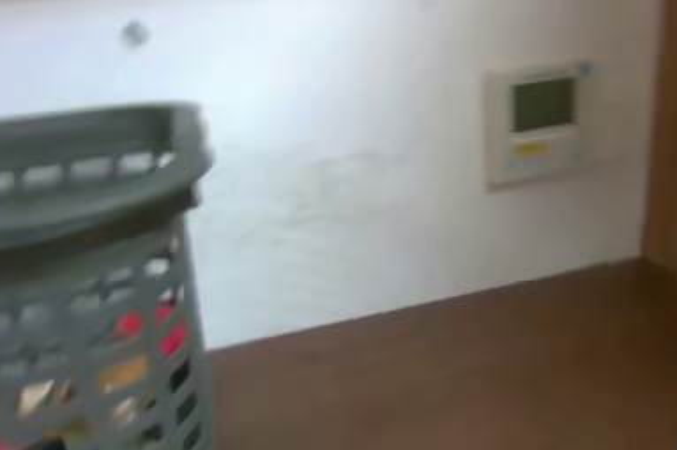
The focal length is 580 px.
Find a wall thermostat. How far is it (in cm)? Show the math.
Position in the image: (536, 97)
Opposite edges: (540, 67), (540, 177)
Apparent span = 177 - 67 = 110 px
Real span ≈ 12.2 cm
Distance from the camera = focal length × real span / apparent span = 580 × 12.2 / 110 = 64.3 cm
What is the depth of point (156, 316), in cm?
28.2
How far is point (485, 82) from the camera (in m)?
0.61
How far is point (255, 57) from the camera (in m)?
0.54
